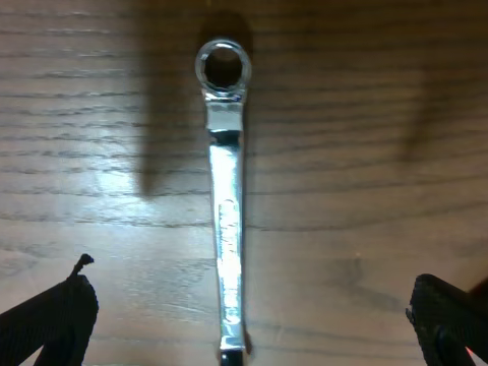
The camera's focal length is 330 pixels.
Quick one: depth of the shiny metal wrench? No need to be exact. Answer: approximately 0.10 meters
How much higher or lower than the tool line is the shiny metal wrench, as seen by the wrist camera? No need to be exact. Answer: up: 0.05 meters
